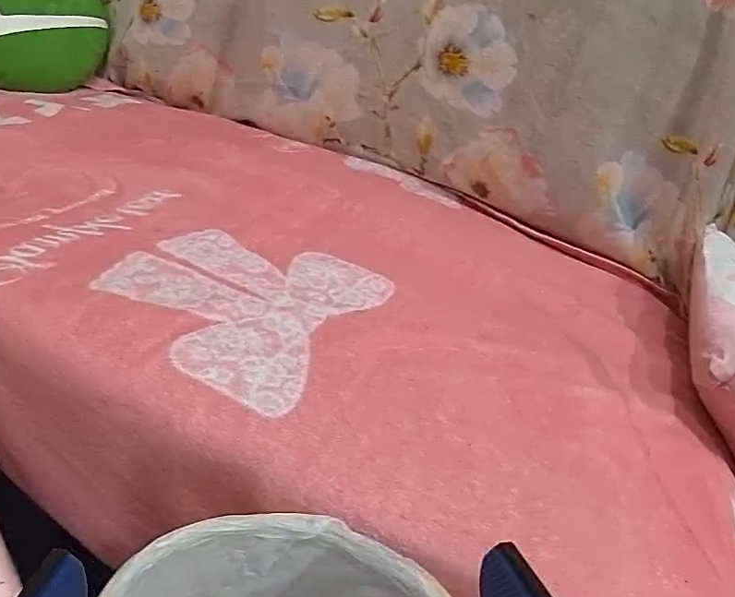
3D distance between the point at (407,343) and the point at (275,580) - 248mm
distance from camera to the point at (407,343) - 527mm
extra camera distance the point at (310,172) compared to the point at (560,548) - 466mm
the point at (477,14) depth estimate - 783mm
depth reading for the point at (275,580) - 362mm
3D dist the point at (486,525) to the point at (560,548) - 64mm
